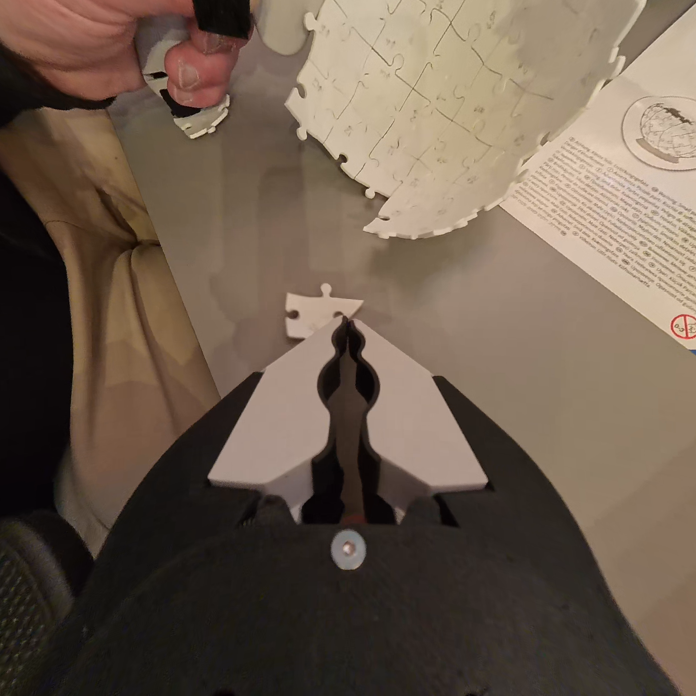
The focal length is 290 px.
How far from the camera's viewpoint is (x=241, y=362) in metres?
0.163

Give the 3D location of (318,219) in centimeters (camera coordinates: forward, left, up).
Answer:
(17.3, 1.7, 7.6)

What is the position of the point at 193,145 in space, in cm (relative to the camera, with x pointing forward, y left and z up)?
(19.3, 10.2, 13.4)

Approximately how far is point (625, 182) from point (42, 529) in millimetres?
297

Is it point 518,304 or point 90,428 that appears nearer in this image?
point 518,304

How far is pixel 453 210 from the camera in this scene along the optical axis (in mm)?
144

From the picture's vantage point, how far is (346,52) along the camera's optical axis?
14.7cm

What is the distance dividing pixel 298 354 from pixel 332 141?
0.422ft

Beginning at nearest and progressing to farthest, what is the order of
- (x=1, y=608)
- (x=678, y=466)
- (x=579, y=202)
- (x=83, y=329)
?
(x=1, y=608) < (x=678, y=466) < (x=579, y=202) < (x=83, y=329)

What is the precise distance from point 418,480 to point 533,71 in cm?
17.8

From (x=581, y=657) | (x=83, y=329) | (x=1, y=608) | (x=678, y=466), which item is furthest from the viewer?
(x=83, y=329)

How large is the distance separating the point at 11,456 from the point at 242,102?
0.795 ft

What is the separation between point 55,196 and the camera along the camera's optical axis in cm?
20.1

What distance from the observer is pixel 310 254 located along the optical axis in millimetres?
170

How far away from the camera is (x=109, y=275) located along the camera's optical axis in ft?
0.715

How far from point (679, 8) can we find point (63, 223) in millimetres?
397

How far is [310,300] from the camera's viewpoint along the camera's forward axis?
0.163 metres

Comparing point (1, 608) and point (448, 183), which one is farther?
point (448, 183)

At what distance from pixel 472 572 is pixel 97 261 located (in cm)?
28.2

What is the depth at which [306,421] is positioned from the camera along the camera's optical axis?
0.079 meters

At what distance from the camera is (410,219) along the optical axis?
150mm

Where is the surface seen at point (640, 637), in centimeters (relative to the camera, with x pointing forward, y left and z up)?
(12.0, -12.0, -11.8)

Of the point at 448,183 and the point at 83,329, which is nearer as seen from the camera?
the point at 448,183
